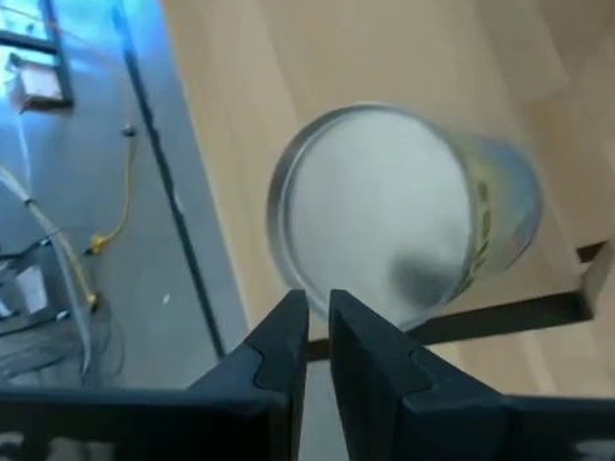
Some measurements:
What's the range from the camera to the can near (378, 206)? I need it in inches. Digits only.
4.8
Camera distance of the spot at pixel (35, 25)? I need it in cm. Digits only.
254.8
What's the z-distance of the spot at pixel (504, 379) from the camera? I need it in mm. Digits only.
340
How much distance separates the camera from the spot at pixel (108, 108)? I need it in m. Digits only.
2.204
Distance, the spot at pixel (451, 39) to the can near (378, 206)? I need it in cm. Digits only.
12.1
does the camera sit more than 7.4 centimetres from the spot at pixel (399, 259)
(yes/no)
yes
